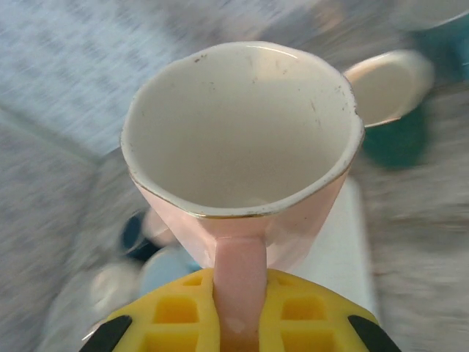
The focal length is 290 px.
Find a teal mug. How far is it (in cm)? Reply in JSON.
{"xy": [391, 83], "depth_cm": 25.5}
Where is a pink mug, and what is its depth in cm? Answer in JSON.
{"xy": [243, 135], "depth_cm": 14.2}
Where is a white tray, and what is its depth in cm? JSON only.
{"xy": [338, 264], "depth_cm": 32.0}
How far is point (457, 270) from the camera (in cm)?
25.6
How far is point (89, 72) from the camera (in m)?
0.640
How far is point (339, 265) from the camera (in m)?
0.318
